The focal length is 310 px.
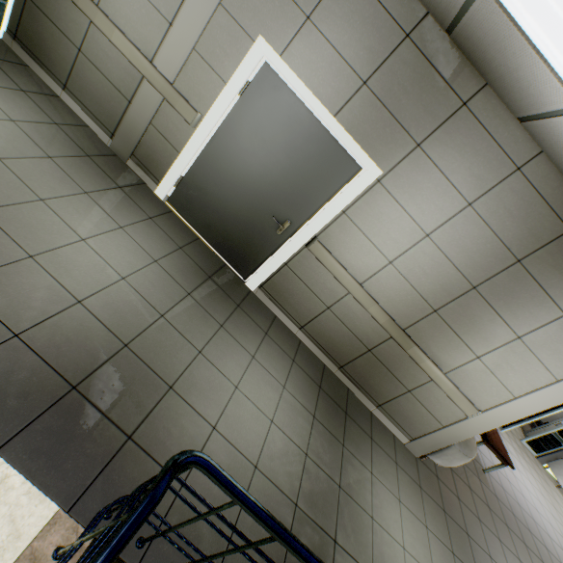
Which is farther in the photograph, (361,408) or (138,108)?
(361,408)

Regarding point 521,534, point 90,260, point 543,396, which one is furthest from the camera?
point 521,534

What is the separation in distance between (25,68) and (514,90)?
531 cm

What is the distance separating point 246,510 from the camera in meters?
1.35

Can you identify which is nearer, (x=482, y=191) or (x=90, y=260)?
(x=90, y=260)

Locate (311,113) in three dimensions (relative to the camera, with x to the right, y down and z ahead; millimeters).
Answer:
(313, -1776, 3273)

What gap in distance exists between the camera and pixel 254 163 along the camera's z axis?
142 inches

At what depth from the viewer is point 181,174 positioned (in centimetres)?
391

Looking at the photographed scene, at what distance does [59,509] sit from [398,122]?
398 cm

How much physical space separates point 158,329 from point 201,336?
1.53ft

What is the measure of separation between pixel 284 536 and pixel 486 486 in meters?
6.42

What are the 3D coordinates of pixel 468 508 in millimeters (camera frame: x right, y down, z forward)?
(2851, 3484, 4822)

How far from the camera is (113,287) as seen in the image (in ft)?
8.89

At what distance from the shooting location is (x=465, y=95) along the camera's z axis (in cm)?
293

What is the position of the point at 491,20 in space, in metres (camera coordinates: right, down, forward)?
(1.40, -1.74, 2.12)

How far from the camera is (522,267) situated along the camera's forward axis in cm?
337

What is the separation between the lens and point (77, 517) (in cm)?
165

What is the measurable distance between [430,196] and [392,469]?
3.42 metres

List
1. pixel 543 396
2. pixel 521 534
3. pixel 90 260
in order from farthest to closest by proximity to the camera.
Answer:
pixel 521 534, pixel 543 396, pixel 90 260

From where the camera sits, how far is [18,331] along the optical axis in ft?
6.51

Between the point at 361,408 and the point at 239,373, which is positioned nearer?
the point at 239,373

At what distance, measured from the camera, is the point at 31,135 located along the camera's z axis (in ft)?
10.3

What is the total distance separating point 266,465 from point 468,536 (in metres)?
3.68
